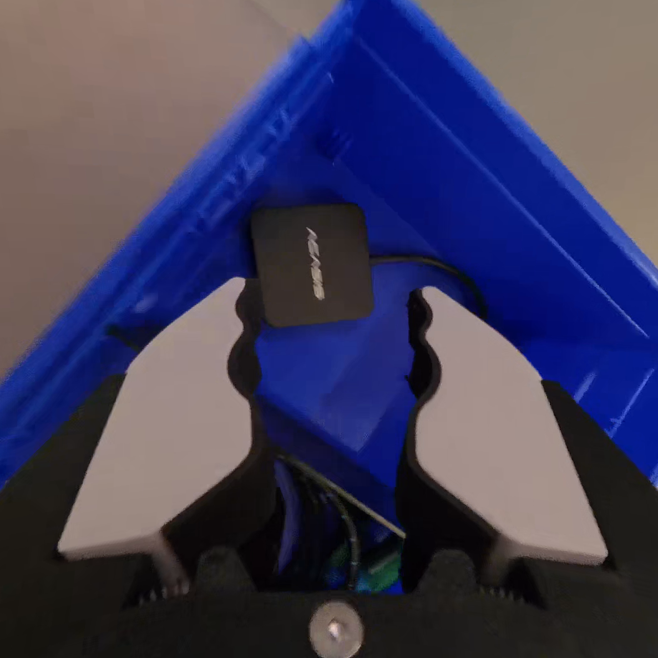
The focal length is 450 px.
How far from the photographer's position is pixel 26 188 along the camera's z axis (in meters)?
0.208

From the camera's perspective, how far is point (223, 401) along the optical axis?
0.084 meters

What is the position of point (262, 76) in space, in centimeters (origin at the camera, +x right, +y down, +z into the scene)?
(-3.5, -13.2, 23.2)

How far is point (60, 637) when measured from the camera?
0.172 feet

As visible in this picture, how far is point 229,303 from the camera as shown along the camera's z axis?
0.112 meters

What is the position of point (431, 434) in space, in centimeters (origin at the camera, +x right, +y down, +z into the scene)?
(1.8, 1.8, 7.8)

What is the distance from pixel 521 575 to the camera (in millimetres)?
61

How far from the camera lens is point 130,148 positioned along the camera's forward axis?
8.60 inches

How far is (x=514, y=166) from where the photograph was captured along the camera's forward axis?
0.171m

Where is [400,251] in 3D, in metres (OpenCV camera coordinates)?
(0.041, -0.045, 0.255)

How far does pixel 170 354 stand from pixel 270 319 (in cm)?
12.9

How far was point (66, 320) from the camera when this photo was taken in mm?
123

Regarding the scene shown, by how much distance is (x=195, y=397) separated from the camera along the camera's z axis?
0.280 feet

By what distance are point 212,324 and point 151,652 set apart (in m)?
0.068
